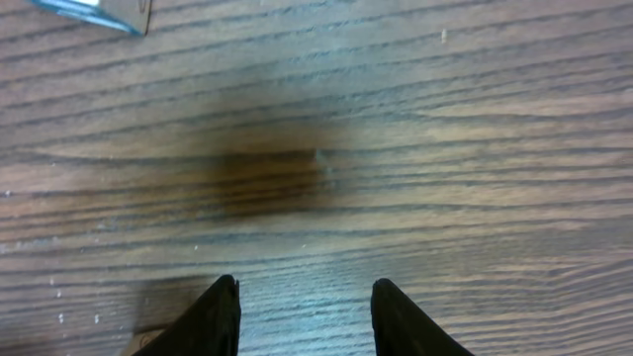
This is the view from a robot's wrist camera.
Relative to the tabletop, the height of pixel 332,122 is 0 mm.
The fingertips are 32 mm off the tabletop.
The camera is 120 mm above the tabletop.
